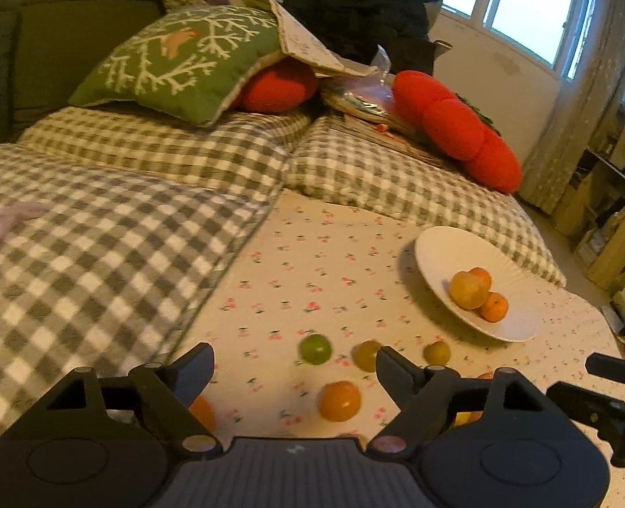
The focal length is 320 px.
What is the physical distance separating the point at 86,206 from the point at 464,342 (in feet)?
1.470

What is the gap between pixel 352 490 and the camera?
0.045m

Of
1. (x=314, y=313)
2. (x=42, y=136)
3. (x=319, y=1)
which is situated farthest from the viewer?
(x=319, y=1)

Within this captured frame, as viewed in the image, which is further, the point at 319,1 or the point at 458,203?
the point at 319,1

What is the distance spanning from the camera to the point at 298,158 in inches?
19.57

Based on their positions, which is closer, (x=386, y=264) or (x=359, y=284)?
(x=359, y=284)

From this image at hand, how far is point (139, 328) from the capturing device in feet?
0.719

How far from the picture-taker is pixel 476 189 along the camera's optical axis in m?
0.573

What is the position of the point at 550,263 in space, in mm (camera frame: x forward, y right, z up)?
(525, 486, -9)

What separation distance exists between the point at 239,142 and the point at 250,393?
339 mm

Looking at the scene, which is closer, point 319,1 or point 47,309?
point 47,309

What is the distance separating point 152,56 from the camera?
0.404 m

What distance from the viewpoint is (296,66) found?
0.569m

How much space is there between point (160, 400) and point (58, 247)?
0.230 metres

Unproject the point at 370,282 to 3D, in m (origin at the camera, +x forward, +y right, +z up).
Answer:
(0.389, 0.071, -0.034)

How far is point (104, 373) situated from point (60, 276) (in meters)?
0.085

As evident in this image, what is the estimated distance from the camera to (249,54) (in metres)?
0.440

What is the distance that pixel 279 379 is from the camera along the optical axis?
261mm

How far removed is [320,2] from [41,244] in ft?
4.068

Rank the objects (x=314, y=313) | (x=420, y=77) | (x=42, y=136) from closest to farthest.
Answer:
(x=314, y=313)
(x=42, y=136)
(x=420, y=77)

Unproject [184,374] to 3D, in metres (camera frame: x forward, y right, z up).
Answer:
(0.101, -0.044, -0.042)

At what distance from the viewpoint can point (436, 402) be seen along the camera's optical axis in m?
0.076

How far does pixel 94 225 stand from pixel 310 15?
44.04 inches
